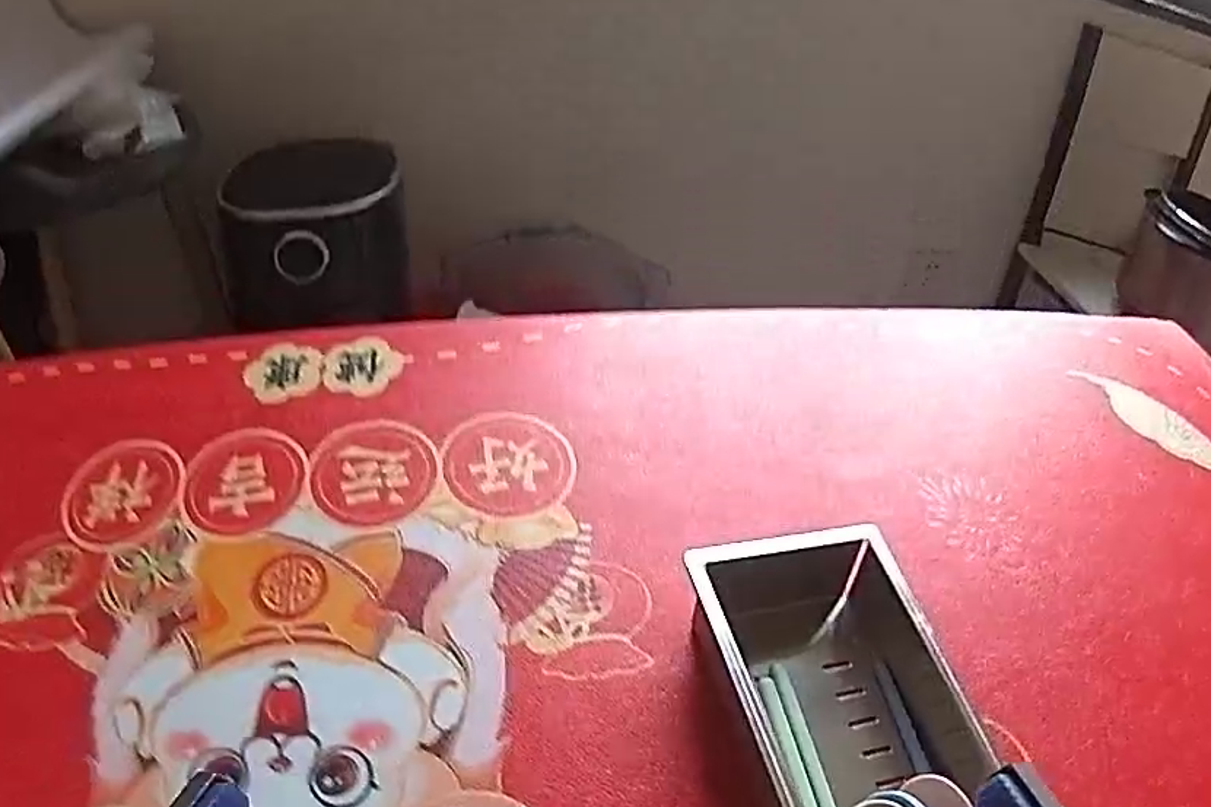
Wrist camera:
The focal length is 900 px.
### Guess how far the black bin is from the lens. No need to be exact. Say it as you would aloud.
ninety-eight centimetres

